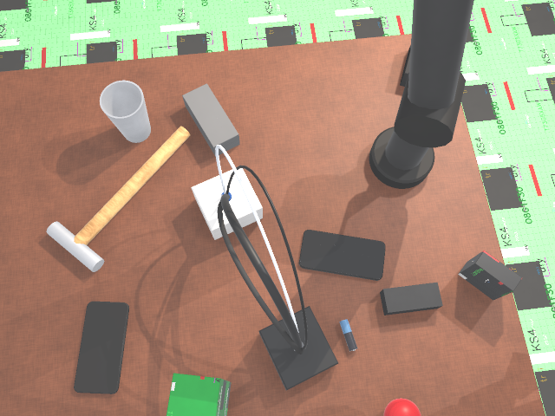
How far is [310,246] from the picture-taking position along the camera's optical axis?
0.923 m

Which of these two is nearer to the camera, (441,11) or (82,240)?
(441,11)

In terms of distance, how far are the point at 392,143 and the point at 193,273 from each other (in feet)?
1.335

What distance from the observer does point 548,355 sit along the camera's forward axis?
1623 millimetres

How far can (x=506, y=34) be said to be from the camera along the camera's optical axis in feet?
6.632

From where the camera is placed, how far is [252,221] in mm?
936

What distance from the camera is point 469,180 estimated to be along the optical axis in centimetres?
97.9

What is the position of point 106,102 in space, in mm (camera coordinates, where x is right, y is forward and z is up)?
(-296, 916, 182)

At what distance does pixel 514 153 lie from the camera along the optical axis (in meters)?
1.852

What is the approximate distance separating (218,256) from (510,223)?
1217mm

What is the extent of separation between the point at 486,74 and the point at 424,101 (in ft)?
4.552

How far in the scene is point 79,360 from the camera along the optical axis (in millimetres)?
854

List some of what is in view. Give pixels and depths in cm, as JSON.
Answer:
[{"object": "phone", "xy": [101, 347], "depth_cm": 86.1}, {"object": "cup", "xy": [125, 104], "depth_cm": 96.3}]

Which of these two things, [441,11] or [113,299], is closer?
[441,11]

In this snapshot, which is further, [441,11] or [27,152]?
[27,152]

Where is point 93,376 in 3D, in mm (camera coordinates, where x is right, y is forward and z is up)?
(-294, 846, -269)

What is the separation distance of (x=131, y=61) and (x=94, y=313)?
0.497 m

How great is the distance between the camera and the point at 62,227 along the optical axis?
914 millimetres
